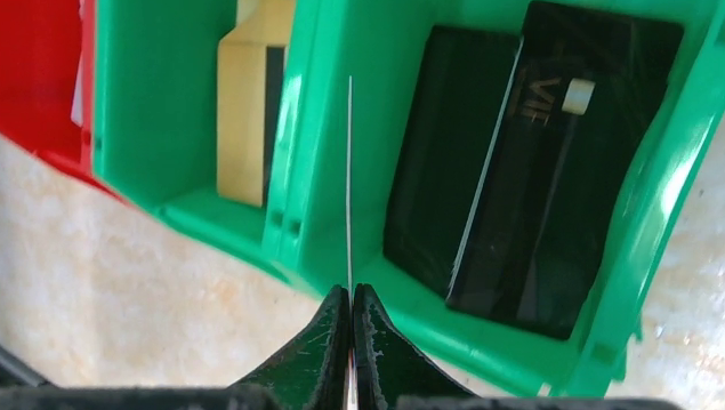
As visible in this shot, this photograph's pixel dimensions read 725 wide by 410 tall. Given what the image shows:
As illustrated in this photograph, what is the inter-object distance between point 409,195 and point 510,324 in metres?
0.072

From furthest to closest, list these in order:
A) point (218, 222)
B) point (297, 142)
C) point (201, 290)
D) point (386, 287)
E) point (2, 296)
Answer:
1. point (2, 296)
2. point (201, 290)
3. point (218, 222)
4. point (386, 287)
5. point (297, 142)

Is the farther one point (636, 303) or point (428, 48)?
point (428, 48)

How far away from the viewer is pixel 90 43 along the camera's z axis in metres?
0.229

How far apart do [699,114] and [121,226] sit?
367 millimetres

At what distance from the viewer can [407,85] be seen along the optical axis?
21.0 centimetres

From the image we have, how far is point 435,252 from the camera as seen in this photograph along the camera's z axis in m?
0.218

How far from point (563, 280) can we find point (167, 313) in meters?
0.285

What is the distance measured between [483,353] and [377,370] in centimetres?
13.0

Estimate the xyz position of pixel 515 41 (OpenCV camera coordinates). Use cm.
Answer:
(5.6, -5.9, 18.1)

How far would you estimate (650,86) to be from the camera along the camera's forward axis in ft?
0.565

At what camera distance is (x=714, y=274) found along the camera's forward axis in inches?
7.39

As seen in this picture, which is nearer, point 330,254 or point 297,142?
point 297,142

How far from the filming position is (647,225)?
5.10 inches

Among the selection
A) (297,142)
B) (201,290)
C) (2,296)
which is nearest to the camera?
(297,142)

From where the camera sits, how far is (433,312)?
0.216 meters

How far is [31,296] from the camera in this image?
0.463 meters

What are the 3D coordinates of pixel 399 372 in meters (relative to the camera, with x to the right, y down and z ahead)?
(0.006, 0.028, 0.081)

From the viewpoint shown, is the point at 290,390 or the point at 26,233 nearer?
the point at 290,390

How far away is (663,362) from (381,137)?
151mm

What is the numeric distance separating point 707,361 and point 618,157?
9.3 cm

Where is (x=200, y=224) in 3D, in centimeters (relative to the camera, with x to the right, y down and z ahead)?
(-8.7, 1.1, 26.6)

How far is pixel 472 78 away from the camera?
196mm
